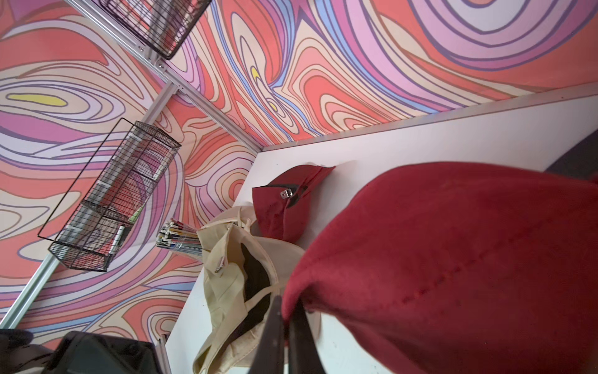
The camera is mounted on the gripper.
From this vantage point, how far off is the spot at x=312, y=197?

about 0.521 meters

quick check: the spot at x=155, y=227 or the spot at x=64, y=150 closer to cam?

the spot at x=64, y=150

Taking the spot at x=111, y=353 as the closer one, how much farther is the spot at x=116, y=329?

about 0.482 meters

